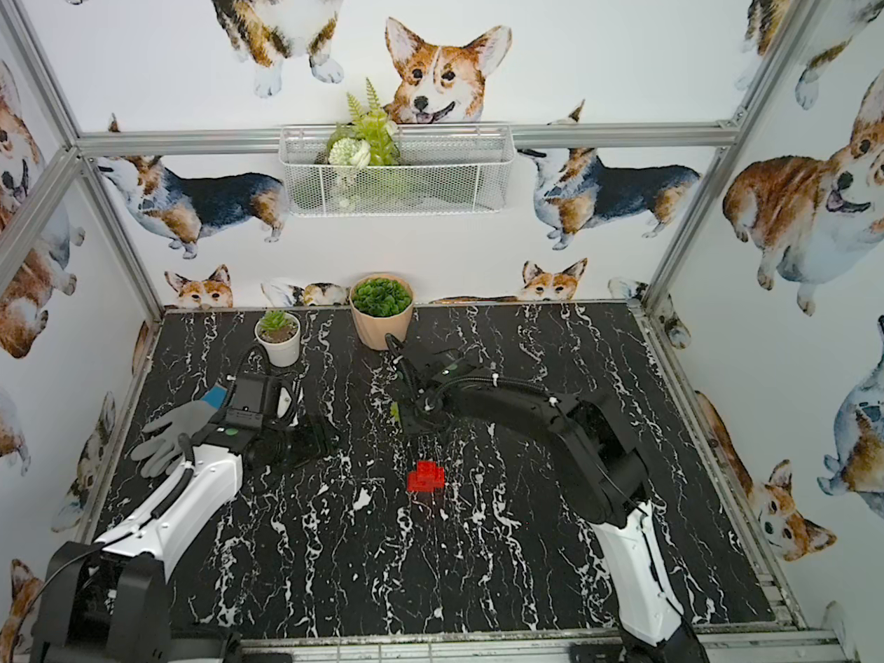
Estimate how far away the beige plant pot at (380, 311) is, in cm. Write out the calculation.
True size ~ 13.1 cm
Edges: (349, 311), (412, 311)
Size in the image = 412 - 349 = 63 px
Focal length ~ 520 px
Depth = focal length * true size / size in the image = 520 * 13.1 / 63 = 108.1 cm
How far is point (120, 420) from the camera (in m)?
1.101
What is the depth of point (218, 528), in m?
0.906
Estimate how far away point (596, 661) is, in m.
0.761
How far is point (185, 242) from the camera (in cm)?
114.5
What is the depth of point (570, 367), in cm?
113.3
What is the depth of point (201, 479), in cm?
55.9
